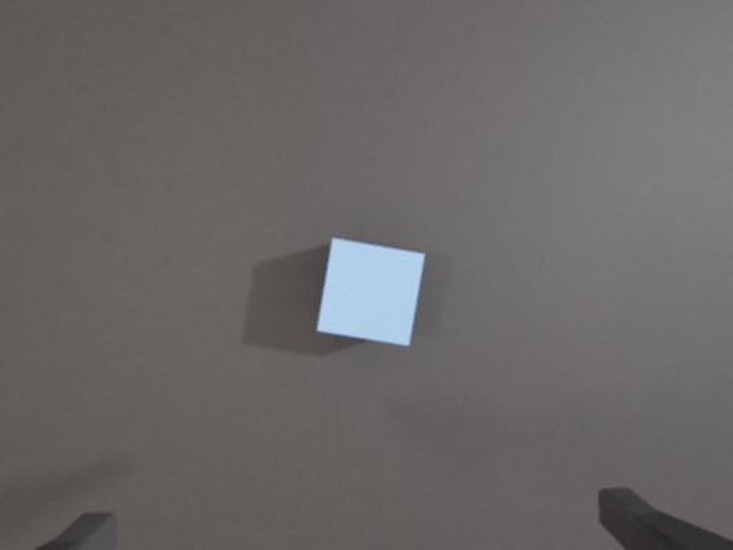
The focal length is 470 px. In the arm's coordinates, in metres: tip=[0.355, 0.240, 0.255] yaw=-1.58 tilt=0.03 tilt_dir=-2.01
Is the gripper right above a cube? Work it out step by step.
Cube: at (370, 291)
Spot straight below the gripper: (348, 355)
Gap right in the picture: about 0.011 m
Gap up in the picture: about 0.039 m
Picture right, in the arm's axes = (cos(yaw), sin(yaw)) = (cos(-1.58), sin(-1.58)) = (-0.009, -1.000)
Picture up, in the arm's axes = (-sin(yaw), cos(yaw)) = (1.000, -0.009)
Move = gap right * picture right + gap up * picture up = 0.011 * (-0.009, -1.000) + 0.039 * (1.000, -0.009) = (0.039, -0.011) m
Goal = tip + move = (0.355, 0.240) + (0.039, -0.011) = (0.394, 0.229) m
Length of the move = sqrt(0.039^2 + (-0.011)^2) = 0.041 m
Lined up (within 0.02 m)? 0.041 >= 0.02, so no
